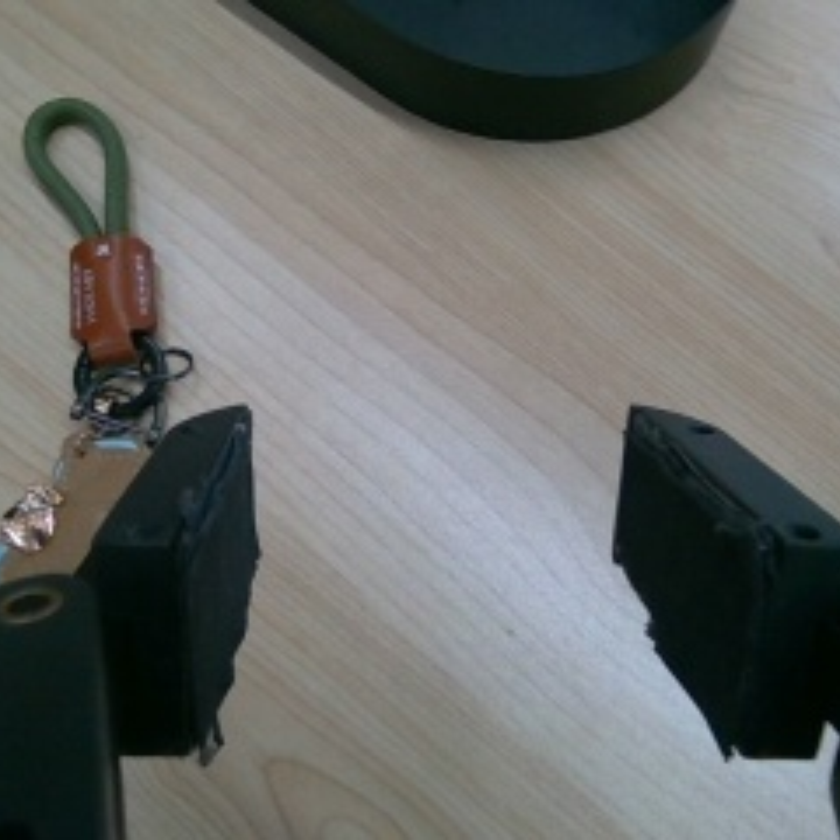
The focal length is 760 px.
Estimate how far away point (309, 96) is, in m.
0.267
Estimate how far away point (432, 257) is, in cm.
24.4
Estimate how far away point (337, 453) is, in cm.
22.2
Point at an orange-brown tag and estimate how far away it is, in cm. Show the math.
Location: (113, 271)
Opposite edges: (71, 301), (155, 301)
Size in the image = 155 - 71 = 84 px
Physical size ≈ 2.5 cm
Distance from the camera = focal length · physical size / size in the image = 760 · 2.5 / 84 = 22.6 cm
